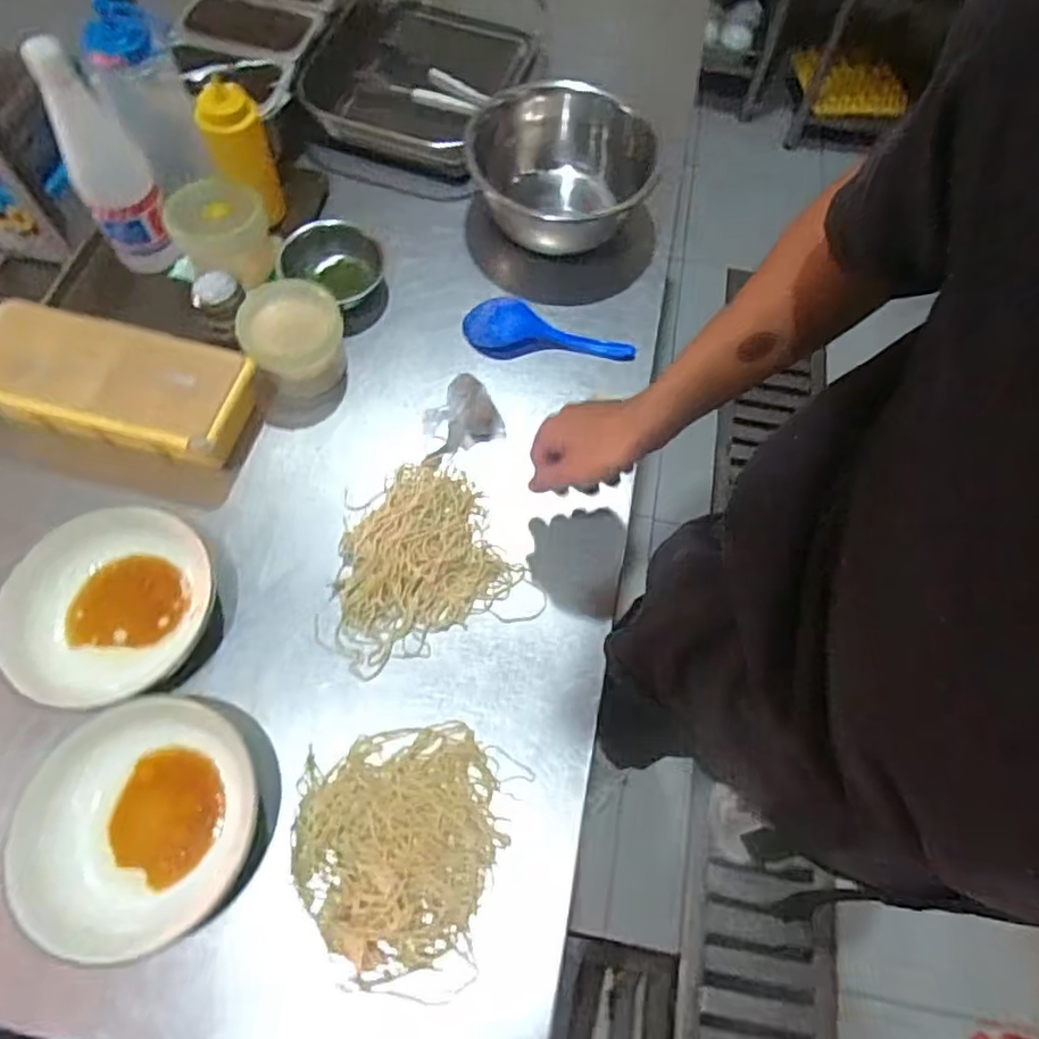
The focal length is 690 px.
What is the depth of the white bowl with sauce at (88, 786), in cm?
53.1
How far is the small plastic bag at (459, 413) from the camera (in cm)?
74.1
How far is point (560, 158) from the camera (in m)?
0.809
